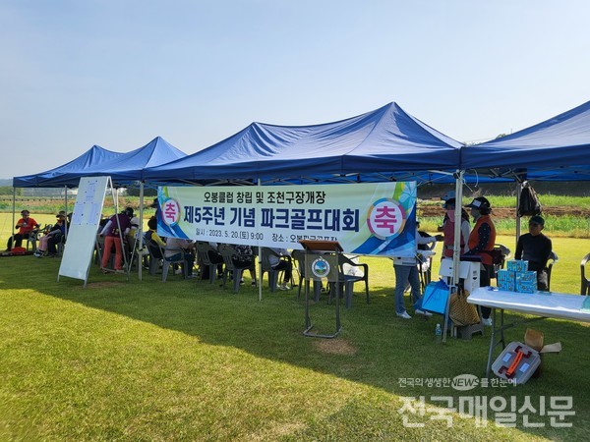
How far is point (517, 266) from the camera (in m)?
4.39
